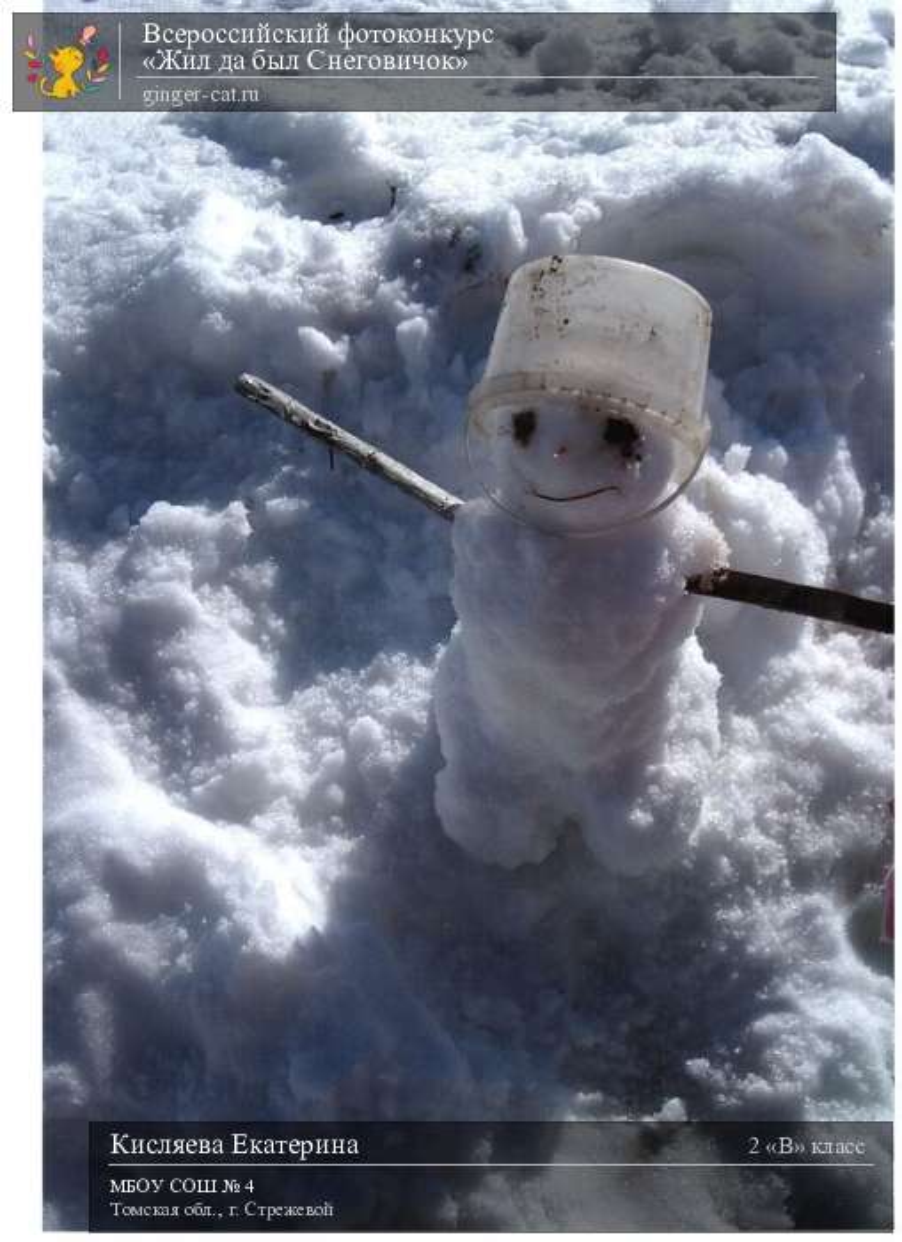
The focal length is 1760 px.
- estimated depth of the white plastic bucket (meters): 1.09
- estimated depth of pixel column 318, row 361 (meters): 1.58
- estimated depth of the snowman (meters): 1.15
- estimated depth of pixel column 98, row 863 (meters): 1.35
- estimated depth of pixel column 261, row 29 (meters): 1.43
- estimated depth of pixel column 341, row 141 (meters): 1.68
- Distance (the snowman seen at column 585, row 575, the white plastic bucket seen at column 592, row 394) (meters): 0.13
